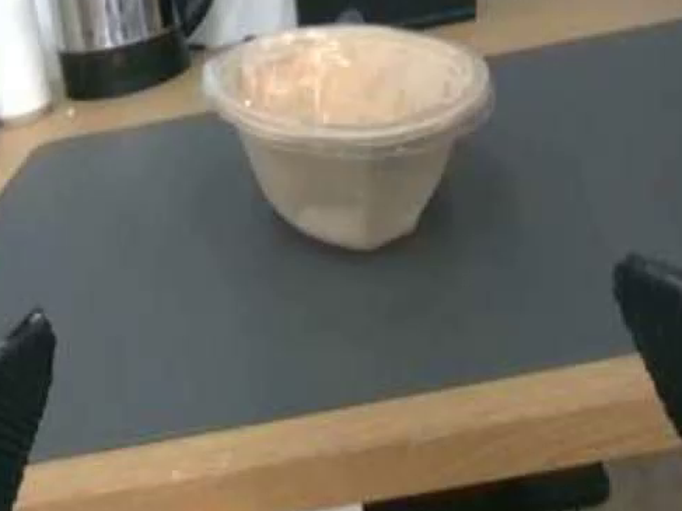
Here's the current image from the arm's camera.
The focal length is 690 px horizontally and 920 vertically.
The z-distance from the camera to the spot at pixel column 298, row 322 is 12.9 in.
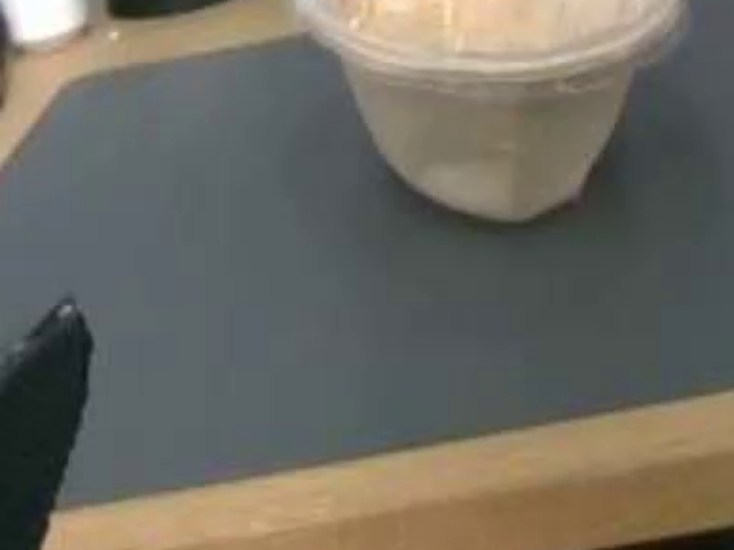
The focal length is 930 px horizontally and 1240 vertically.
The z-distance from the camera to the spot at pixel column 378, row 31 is 17.6 in.
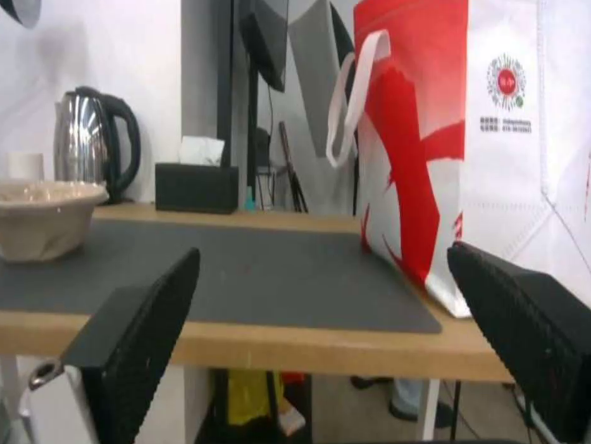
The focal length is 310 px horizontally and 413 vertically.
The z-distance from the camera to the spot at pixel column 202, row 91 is 41.1 in.
